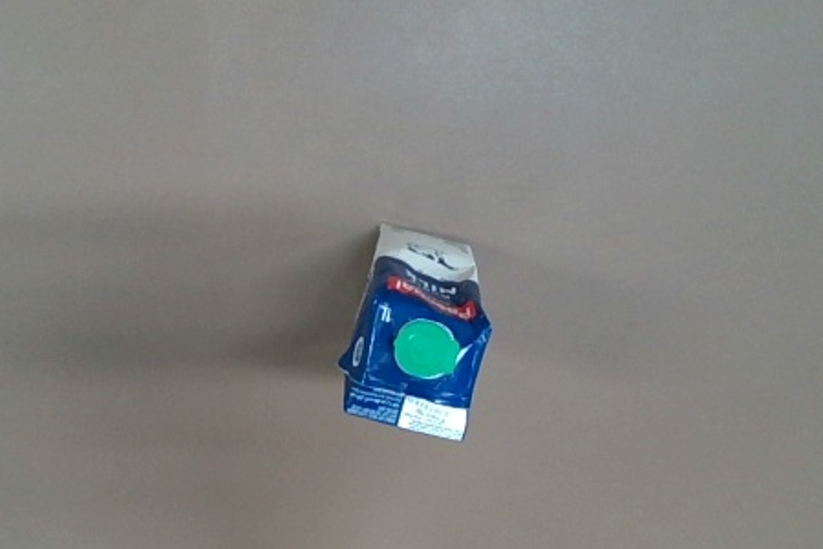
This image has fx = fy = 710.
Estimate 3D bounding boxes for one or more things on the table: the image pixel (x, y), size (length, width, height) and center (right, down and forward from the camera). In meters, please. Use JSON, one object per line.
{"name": "blue milk carton", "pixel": [421, 335], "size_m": [0.088, 0.075, 0.208], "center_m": [-0.001, 0.022, 0.487]}

